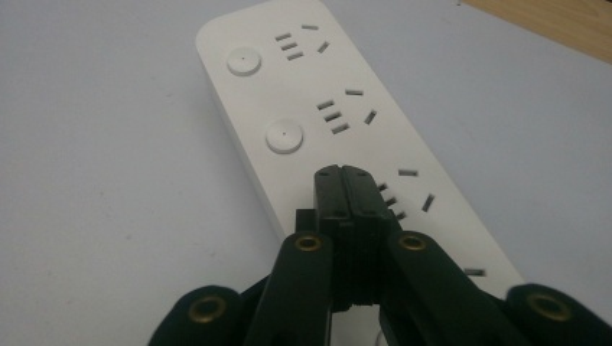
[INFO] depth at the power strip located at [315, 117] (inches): 5
